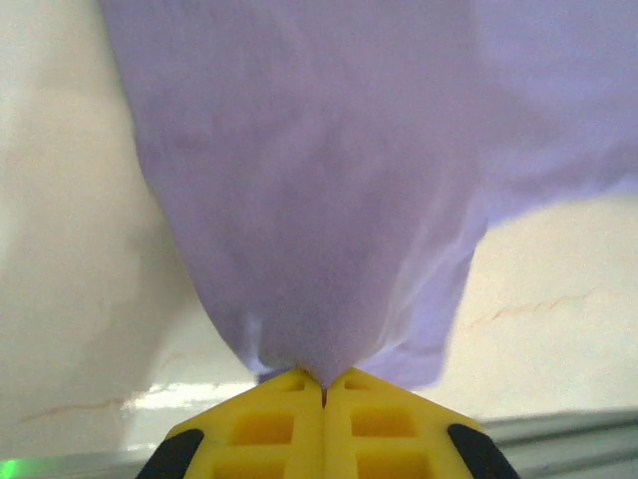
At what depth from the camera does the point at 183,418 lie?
173 millimetres

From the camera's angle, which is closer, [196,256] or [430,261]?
[196,256]

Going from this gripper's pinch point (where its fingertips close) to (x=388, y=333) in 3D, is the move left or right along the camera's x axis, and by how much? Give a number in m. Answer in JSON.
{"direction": "right", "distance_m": 0.033}

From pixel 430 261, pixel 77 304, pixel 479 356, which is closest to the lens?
pixel 77 304

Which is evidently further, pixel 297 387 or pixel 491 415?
pixel 491 415

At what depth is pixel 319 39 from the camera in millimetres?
194

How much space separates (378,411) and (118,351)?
0.439 feet

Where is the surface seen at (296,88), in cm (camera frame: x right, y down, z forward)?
(-1.1, -7.3, 19.0)

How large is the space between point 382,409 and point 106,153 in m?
0.152

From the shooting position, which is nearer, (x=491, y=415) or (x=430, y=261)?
(x=430, y=261)

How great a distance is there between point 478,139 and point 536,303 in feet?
0.361

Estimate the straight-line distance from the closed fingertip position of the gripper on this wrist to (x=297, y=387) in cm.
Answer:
1.4

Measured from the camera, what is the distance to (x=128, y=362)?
6.51 inches

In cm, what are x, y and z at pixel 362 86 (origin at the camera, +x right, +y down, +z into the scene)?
(2.2, -7.9, 20.2)

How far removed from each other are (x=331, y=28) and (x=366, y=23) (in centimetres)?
2.1

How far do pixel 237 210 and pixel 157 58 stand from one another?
0.075 meters

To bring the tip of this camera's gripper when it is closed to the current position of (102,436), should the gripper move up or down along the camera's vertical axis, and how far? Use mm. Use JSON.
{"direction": "down", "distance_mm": 47}

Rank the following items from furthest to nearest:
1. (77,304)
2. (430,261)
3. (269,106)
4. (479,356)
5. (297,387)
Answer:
(479,356) > (430,261) > (269,106) > (77,304) > (297,387)

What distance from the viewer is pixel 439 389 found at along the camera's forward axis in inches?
8.65

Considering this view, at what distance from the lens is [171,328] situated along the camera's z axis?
6.75 inches

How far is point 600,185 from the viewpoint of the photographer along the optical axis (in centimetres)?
26.0

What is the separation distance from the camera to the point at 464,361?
22.6 centimetres

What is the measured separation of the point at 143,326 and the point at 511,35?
26.3 centimetres

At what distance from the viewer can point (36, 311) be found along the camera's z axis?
15.4 centimetres

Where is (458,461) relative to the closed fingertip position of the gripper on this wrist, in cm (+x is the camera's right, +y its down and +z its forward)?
(1.8, -0.3, -3.9)

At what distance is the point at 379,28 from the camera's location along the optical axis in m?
0.206

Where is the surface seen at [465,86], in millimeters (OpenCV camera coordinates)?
(85, -89, 226)
